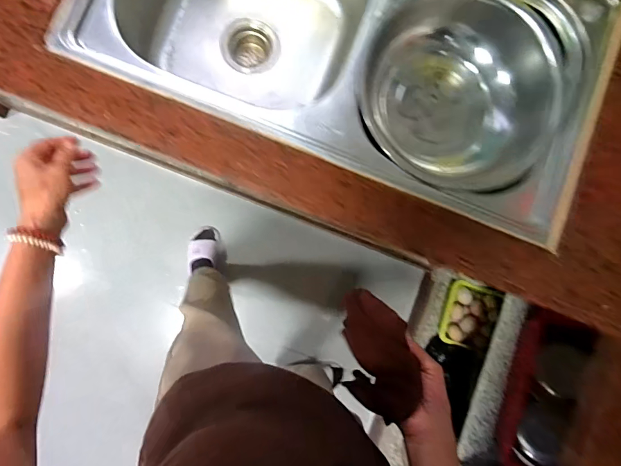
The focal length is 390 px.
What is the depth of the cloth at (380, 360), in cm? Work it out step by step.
Edges: (382, 301), (385, 421)
Real size ≈ 13.6 cm
Apparent size = √((385 − 382)² + (421 − 301)²) = 120 px
Depth = focal length × real size ÷ apparent size = 390 × 13.6 ÷ 120 = 44.2 cm
